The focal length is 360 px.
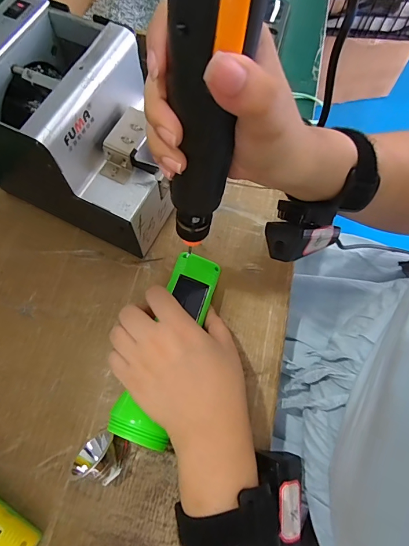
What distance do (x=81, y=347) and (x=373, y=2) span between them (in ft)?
3.936

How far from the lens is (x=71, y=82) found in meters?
0.254

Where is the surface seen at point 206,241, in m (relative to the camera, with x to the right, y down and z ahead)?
(0.001, -0.032, 0.373)

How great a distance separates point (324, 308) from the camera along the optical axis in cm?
40.6

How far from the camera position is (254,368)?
1.083 feet

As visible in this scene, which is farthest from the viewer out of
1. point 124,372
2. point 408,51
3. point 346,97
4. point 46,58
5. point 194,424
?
point 346,97

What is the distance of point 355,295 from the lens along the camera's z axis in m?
0.399

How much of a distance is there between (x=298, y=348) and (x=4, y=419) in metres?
0.285

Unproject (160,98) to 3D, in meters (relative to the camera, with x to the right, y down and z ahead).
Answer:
(-0.023, -0.088, 0.180)

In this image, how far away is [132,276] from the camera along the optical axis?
1.174 ft

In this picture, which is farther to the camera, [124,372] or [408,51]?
[408,51]

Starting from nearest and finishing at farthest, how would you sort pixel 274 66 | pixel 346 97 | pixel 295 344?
pixel 274 66, pixel 295 344, pixel 346 97

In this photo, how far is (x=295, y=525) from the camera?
269mm

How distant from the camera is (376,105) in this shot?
53.21 inches

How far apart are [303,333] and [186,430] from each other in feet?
0.631

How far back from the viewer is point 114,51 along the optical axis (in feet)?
0.879

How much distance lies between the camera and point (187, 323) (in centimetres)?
27.5

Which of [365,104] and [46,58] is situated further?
[365,104]

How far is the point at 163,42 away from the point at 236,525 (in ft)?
0.880

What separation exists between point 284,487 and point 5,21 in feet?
1.383

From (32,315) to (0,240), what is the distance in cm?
9.3

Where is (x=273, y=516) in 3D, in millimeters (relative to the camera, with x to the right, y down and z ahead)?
(44, 155, 237)

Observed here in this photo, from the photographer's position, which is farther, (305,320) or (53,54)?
(305,320)
